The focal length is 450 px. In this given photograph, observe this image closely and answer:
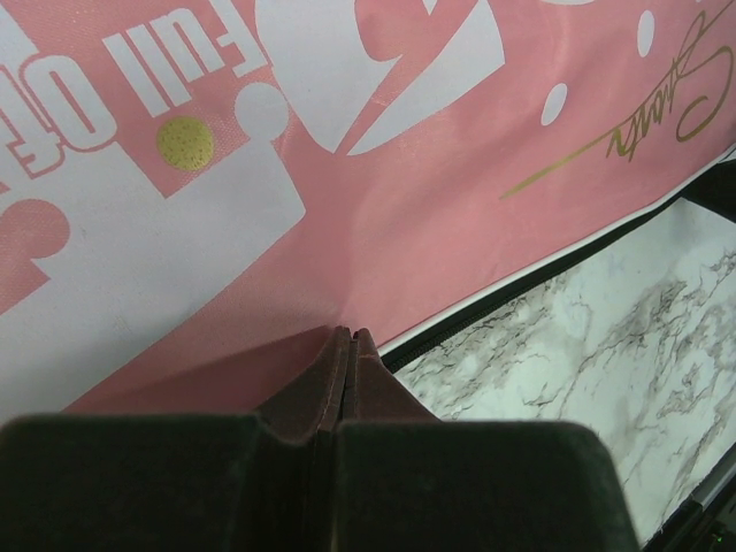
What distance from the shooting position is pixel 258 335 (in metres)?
0.139

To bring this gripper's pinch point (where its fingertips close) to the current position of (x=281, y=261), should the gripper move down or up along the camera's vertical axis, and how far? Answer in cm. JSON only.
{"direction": "up", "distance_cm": 2.5}

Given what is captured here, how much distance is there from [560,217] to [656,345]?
17.7 cm

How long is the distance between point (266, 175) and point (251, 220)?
0.013 m

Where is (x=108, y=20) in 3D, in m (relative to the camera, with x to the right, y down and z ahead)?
(-0.062, -0.062, 0.105)

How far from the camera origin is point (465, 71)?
0.150 meters

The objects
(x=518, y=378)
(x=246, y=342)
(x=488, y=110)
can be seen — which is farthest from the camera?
(x=518, y=378)

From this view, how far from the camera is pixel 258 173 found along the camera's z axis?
12.7 centimetres

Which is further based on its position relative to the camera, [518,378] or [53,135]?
[518,378]

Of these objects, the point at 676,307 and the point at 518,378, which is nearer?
the point at 518,378

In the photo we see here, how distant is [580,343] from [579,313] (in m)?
0.018

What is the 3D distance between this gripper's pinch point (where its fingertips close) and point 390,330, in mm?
22

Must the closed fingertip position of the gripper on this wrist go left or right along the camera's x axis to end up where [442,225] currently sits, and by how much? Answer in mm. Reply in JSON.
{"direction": "right", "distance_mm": 32}

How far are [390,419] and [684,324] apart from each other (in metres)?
0.346

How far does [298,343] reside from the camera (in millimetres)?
147

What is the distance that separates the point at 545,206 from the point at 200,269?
141 mm

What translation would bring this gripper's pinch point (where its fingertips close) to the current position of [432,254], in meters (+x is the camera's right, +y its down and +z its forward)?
(0.029, -0.029, 0.017)

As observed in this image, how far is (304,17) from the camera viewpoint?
4.89 inches

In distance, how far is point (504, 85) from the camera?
0.159 m

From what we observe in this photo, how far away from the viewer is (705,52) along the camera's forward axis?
23.0cm

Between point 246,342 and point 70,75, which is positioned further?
point 246,342

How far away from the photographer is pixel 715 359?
0.382 m

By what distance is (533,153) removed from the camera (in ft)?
0.583

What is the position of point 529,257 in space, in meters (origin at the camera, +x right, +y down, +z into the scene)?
(0.069, -0.011, 0.197)

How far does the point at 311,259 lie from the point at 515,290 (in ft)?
0.349

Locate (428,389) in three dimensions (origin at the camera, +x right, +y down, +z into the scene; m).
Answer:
(0.025, 0.046, 0.194)

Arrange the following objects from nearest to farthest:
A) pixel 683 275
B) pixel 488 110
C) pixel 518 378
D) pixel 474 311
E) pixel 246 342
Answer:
pixel 246 342, pixel 488 110, pixel 474 311, pixel 518 378, pixel 683 275
